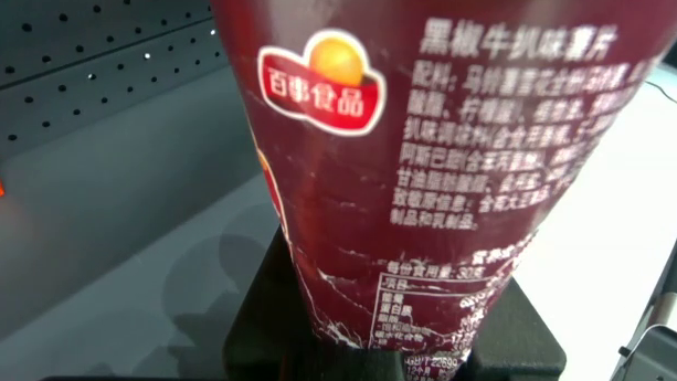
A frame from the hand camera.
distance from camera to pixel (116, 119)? 319mm
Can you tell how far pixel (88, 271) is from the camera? 229mm
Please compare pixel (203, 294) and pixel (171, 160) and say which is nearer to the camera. pixel (203, 294)
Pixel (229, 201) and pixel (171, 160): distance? 64mm
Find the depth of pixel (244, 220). 276mm
